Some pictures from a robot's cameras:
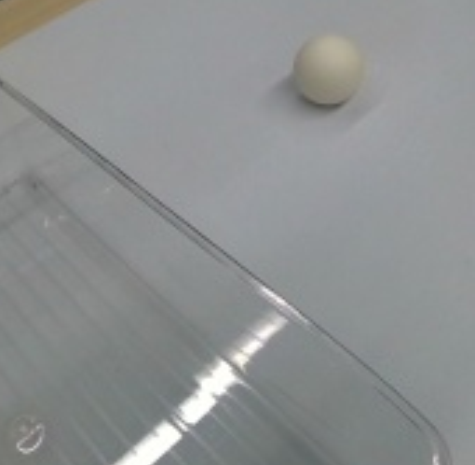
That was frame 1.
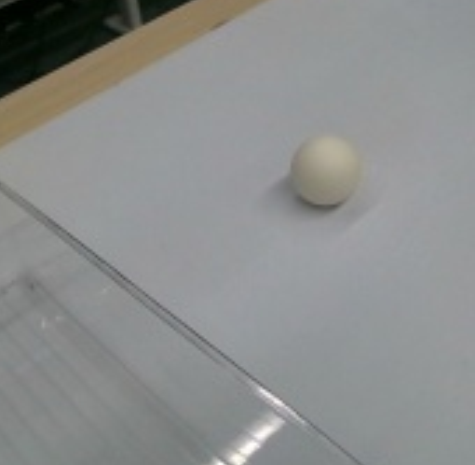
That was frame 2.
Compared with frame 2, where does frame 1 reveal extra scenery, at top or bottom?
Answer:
bottom
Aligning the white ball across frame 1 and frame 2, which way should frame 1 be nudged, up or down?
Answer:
down
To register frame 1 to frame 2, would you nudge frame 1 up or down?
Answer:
down
